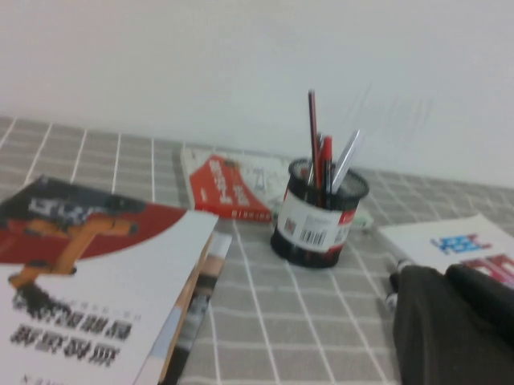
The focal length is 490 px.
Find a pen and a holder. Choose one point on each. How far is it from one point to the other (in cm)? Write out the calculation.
Pen: pixel (312, 119), depth ~ 53.6 cm
Holder: pixel (316, 222), depth ~ 51.7 cm
Offset in the image plane ~ 11.3 cm
Depth offset = 53.6 - 51.7 = 1.9 cm
Straight-line distance = sqrt(offset in the image plane**2 + depth offset**2) = sqrt(11.3**2 + 1.9**2) = 11.5 cm
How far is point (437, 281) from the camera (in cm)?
10.2
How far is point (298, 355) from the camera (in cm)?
42.2
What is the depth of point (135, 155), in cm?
71.1
